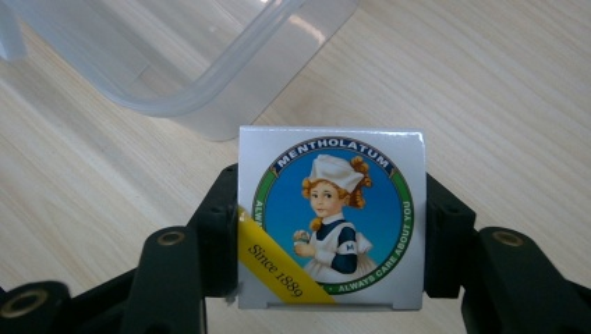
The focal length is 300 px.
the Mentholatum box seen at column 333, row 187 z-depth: 7.8 centimetres
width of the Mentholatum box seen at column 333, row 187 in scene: 4.8 centimetres
